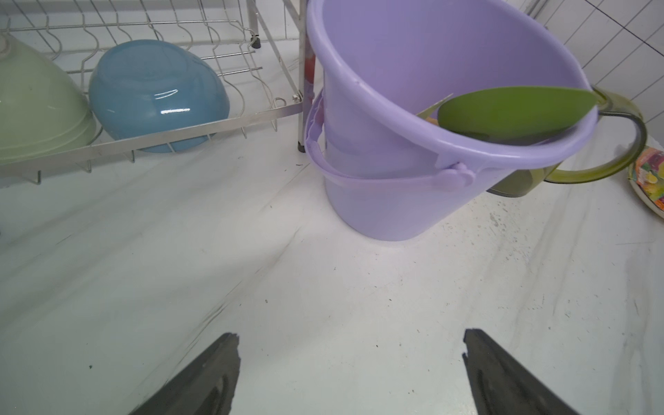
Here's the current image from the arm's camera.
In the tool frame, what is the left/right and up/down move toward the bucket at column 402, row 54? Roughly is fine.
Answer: 6 centimeters right, 11 centimeters up
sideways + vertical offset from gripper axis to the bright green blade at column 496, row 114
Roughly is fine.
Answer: 10 centimeters right, 7 centimeters up
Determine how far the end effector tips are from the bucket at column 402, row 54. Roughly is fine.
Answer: 25 centimeters
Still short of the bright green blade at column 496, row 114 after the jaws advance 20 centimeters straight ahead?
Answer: no
